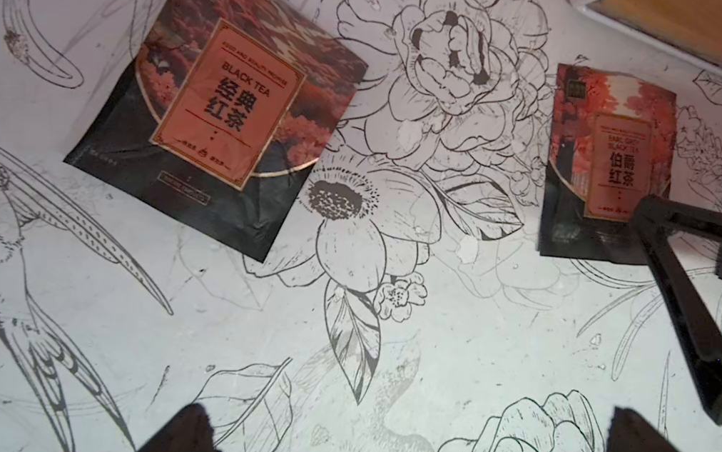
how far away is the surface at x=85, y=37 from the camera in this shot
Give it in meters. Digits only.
0.178
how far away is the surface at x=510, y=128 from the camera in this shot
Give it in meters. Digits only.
0.220
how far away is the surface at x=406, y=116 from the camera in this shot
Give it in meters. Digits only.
0.208
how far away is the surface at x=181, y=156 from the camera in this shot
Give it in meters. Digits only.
0.187
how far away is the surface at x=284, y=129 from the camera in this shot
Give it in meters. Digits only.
0.192
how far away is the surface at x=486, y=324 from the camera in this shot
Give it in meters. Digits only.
0.229
